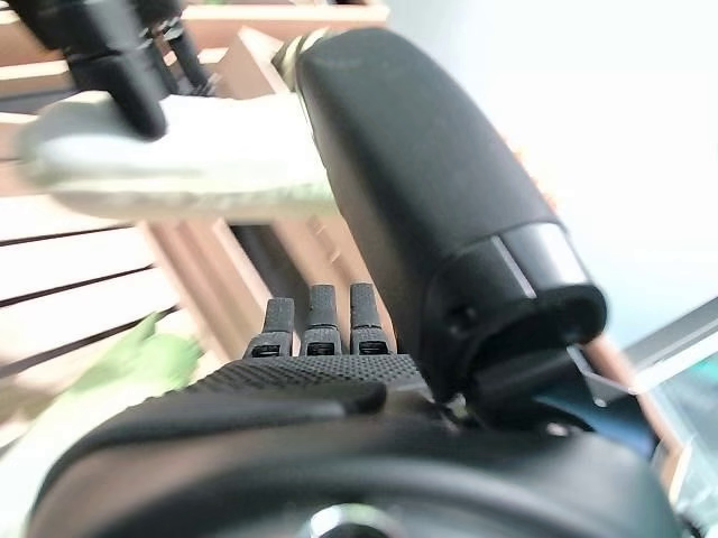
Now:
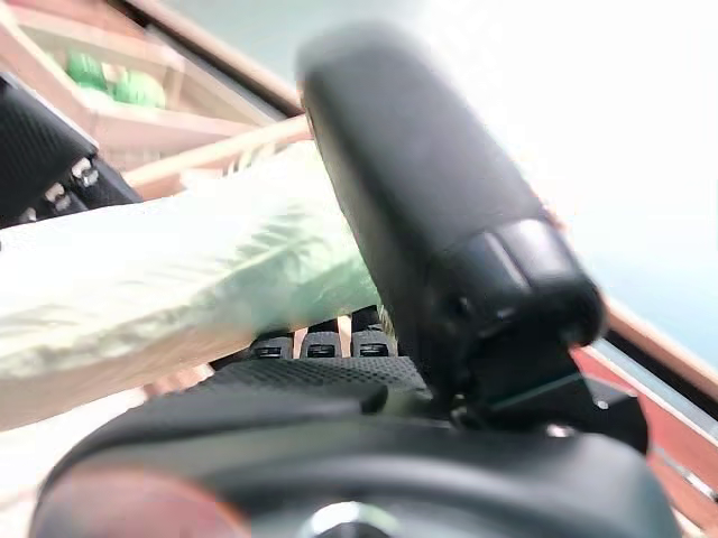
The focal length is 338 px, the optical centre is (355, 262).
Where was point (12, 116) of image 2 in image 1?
out of view
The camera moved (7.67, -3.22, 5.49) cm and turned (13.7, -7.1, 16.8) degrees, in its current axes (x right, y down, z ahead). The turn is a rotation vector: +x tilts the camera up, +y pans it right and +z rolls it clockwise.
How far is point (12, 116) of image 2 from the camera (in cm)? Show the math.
Match in image 1: out of view, so can't triangulate
Depth ≈ 15.9 cm
